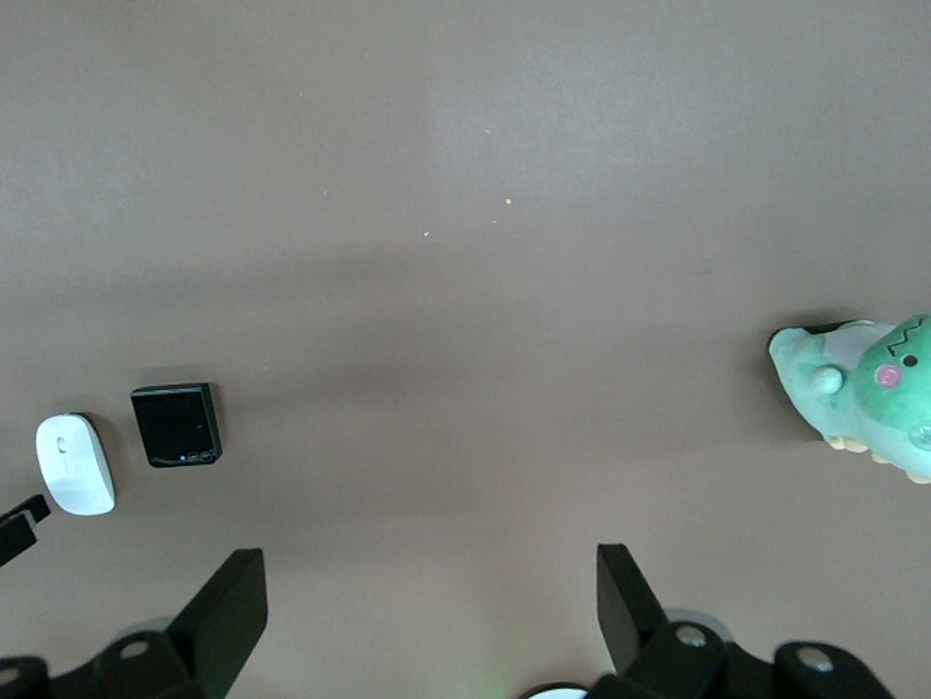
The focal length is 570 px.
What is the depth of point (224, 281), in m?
0.527
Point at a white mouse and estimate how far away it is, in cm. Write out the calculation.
Location: (73, 462)
Edge pixels: (58, 415), (88, 514)
Size in the image = √((88 − 58)² + (514 − 415)²) = 103 px
True size ≈ 10.7 cm
Depth = focal length × true size ÷ size in the image = 570 × 10.7 ÷ 103 = 59.2 cm
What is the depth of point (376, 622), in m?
0.634
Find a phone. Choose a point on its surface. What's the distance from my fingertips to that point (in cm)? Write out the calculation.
Where the fingertips would meet: pixel (431, 556), depth ≈ 16.4 cm
Phone: pixel (176, 418), depth ≈ 54.8 cm
Ahead = object depth − fingertip depth = 54.8 − 16.4 = 38.4 cm
Right of the fingertips ≈ -27.5 cm
Down from the fingertips ≈ 0.6 cm
Distance = √(ahead² + right² + down²) = √(38.4² + (-27.5)² + 0.6²) = 47.2 cm
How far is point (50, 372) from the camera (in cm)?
55.0
